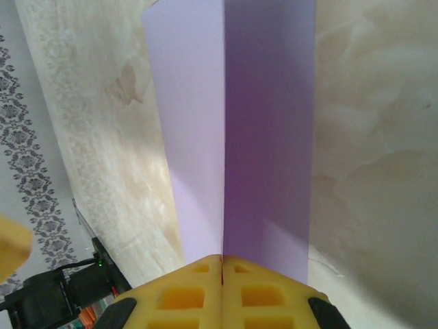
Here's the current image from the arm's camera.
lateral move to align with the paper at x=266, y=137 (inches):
right 0.6
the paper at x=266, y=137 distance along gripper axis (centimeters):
1.8
